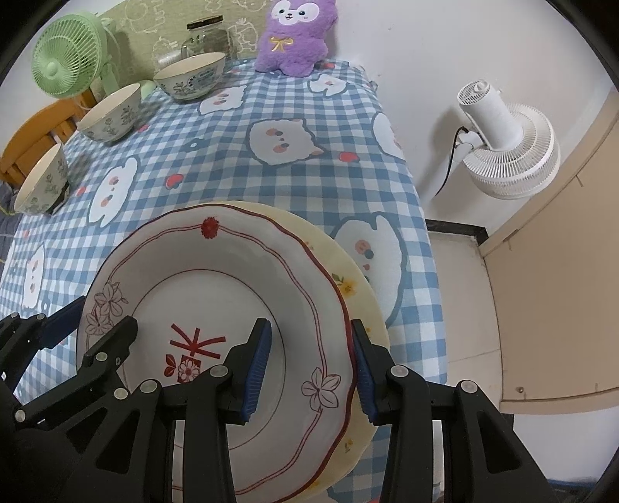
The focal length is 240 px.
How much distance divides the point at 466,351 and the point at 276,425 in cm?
109.9

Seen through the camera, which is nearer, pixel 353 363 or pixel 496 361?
pixel 353 363

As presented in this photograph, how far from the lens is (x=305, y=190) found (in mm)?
217

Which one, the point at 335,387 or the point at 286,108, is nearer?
the point at 335,387

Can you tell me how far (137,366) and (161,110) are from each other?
400mm

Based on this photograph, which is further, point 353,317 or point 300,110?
point 300,110

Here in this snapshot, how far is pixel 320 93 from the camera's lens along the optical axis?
11.93 inches

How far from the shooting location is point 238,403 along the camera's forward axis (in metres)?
0.067

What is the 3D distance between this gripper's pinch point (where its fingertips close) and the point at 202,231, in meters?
0.086

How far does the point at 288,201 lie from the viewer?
0.689 feet

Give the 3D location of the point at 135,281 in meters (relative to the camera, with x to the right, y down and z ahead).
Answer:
(-0.116, 0.011, 0.130)

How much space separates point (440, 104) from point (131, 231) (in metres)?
0.728

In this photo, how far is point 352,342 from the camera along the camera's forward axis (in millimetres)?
98

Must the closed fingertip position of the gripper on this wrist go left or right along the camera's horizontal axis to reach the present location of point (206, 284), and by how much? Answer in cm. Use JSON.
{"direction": "left", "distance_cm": 6.4}

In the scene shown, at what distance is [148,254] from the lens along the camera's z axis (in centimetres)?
13.1

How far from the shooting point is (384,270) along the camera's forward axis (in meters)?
0.187

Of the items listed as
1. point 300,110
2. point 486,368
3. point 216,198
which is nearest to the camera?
point 216,198

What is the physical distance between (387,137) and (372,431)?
303mm

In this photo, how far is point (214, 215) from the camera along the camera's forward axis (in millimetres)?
130

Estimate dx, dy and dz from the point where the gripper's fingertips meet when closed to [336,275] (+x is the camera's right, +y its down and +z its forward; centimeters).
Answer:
(1.5, -3.1, 0.2)

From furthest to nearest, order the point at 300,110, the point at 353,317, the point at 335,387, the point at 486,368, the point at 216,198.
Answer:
the point at 486,368 > the point at 300,110 > the point at 216,198 > the point at 353,317 > the point at 335,387

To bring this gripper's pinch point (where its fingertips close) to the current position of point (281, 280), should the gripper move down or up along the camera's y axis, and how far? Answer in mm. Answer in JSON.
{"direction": "up", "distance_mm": 29}

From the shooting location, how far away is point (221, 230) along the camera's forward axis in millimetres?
130

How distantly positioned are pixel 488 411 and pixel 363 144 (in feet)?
0.913

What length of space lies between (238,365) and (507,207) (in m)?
1.275

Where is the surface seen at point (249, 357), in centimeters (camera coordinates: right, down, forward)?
(-2.3, 3.6, 8.7)

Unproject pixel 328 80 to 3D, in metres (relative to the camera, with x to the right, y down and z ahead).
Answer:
(0.036, -0.323, 0.322)
